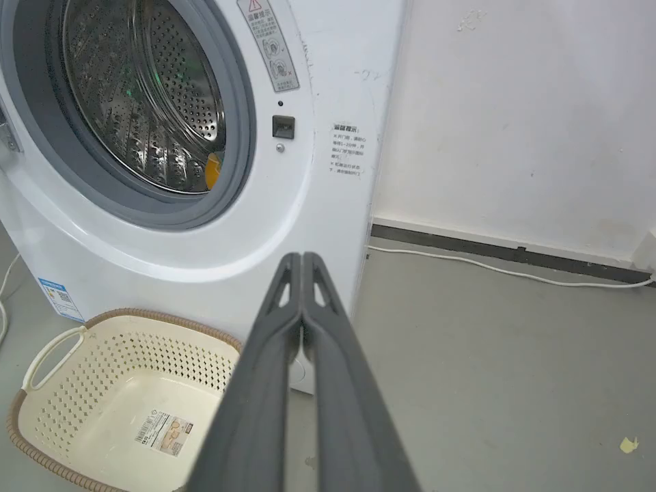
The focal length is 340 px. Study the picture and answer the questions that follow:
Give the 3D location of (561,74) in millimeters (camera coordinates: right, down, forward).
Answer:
(456, -336, 684)

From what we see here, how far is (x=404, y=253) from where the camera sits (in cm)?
96.5

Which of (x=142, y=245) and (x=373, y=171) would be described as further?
(x=142, y=245)

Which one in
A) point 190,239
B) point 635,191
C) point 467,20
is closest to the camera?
point 190,239

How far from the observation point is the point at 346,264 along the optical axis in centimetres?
38.7

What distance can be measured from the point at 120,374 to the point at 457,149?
85.6cm

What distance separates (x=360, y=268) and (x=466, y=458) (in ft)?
1.317

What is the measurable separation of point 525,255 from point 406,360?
467mm

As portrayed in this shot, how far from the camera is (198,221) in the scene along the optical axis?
0.426 m

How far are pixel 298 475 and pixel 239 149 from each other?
1.580ft

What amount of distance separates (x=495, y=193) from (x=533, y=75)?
264 mm

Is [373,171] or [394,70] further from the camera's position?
[373,171]

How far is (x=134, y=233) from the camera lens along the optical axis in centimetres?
47.0

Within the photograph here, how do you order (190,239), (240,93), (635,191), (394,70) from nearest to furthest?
1. (394,70)
2. (240,93)
3. (190,239)
4. (635,191)

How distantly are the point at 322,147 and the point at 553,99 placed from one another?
2.116ft

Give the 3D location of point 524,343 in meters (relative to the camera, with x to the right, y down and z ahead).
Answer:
(0.414, 0.206, 0.749)

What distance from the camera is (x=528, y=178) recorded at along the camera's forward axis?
81.5 centimetres

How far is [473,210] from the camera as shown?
2.923ft

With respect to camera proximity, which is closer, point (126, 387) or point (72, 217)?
point (72, 217)

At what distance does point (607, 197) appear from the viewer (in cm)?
80.0

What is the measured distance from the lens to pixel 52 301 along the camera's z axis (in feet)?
2.052

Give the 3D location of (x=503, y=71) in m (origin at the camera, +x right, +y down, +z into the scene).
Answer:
(0.353, -0.354, 0.702)

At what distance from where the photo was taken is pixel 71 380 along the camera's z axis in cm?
48.3
